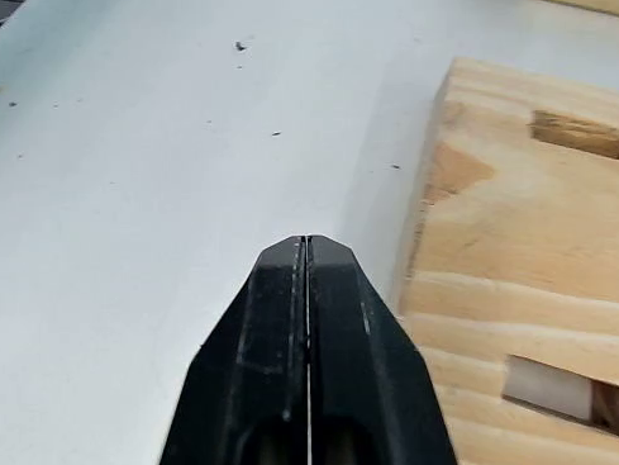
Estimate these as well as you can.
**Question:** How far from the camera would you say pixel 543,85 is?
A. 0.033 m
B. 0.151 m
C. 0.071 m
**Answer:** B.

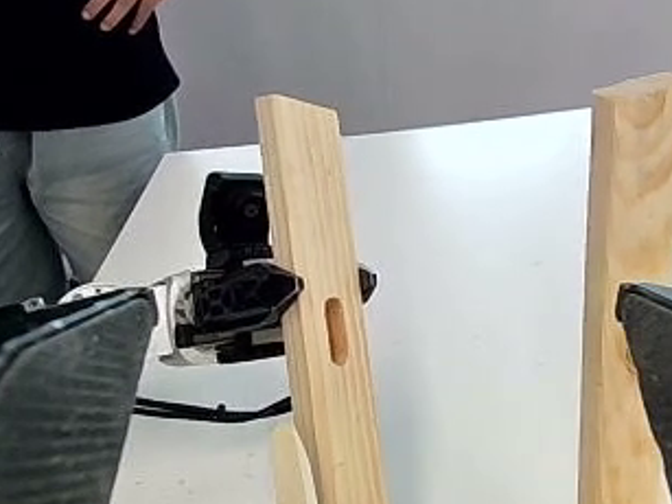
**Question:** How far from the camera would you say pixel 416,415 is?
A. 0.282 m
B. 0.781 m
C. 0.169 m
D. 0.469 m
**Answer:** D.

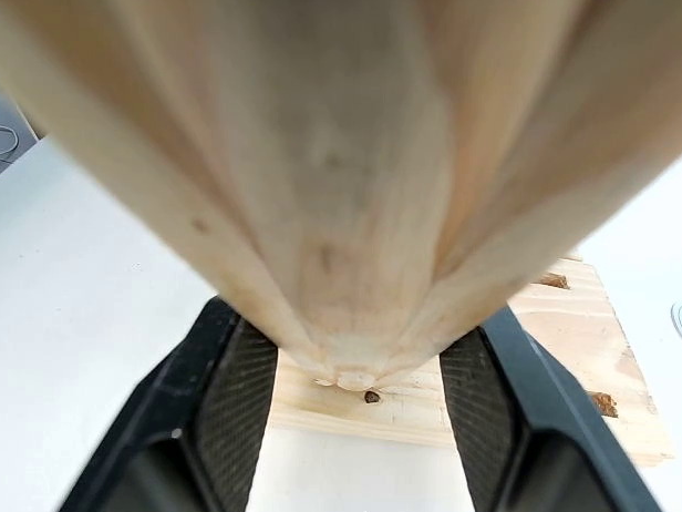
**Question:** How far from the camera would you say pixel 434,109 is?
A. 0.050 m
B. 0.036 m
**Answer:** B.

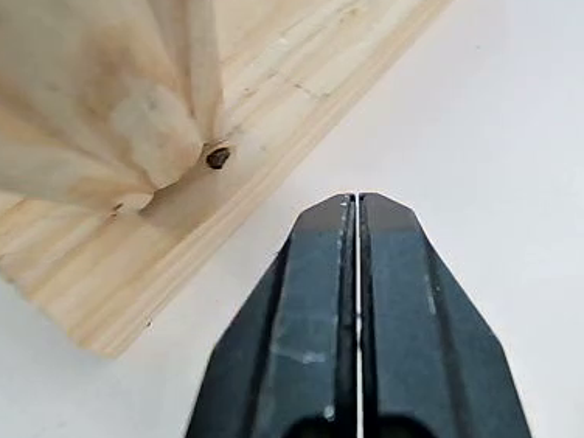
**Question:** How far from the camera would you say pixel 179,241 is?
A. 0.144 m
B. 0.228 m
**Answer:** A.

